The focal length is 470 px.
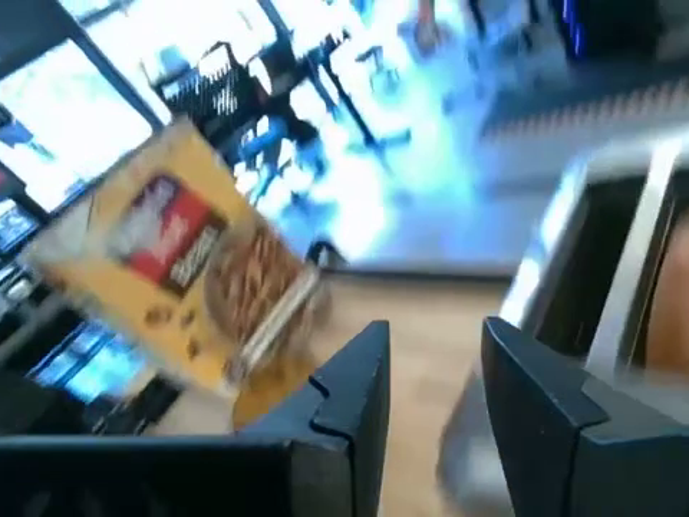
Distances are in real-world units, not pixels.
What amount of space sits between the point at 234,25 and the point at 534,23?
2.405 meters

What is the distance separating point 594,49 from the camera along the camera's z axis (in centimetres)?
274.2

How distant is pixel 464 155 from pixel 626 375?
2.844m

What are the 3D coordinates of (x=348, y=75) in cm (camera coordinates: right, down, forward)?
(4.3, -169.0, 430.5)

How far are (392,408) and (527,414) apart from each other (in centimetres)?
42.6

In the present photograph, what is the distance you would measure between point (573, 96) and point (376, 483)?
9.965ft

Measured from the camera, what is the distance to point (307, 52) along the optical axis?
3246 millimetres

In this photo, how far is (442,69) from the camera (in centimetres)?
423.5

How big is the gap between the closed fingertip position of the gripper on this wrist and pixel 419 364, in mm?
407

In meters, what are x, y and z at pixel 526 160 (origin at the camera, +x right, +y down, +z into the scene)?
(0.976, -0.528, 2.409)

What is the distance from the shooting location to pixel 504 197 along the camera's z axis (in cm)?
227.9

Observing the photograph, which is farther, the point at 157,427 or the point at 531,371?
the point at 157,427

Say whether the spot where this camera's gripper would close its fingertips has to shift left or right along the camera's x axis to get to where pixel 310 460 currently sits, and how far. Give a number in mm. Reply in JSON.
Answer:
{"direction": "left", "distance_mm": 25}

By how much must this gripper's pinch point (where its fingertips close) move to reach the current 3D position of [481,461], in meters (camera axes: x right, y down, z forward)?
(0.035, 0.066, 0.080)

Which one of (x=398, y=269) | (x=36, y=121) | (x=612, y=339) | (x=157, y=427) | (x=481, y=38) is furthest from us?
(x=481, y=38)

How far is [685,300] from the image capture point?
16.8 centimetres

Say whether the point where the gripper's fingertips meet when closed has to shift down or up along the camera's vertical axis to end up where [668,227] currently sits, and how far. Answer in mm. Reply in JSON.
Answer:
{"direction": "up", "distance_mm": 33}

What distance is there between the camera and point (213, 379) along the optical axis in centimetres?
56.9

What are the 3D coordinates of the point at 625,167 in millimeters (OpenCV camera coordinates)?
(164, -53, 256)

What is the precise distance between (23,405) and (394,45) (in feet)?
13.813

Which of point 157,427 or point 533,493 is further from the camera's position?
point 157,427

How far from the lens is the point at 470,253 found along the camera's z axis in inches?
83.06

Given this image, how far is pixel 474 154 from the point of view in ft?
9.166

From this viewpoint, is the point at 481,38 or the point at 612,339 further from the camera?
the point at 481,38

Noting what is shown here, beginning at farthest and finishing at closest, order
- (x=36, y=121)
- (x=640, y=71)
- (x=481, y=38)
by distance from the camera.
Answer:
(x=481, y=38) > (x=36, y=121) > (x=640, y=71)

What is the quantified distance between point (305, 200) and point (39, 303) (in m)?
2.926

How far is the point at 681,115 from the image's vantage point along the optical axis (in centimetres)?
194.3
